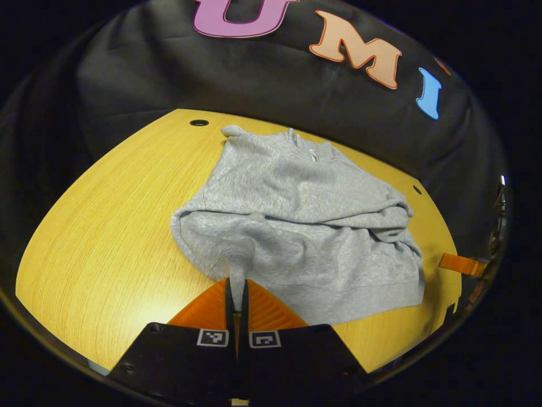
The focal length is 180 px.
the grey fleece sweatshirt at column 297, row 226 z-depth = 233 millimeters
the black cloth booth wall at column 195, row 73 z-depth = 375 millimeters
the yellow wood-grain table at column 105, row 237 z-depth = 146 millimeters
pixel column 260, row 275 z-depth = 167 millimeters
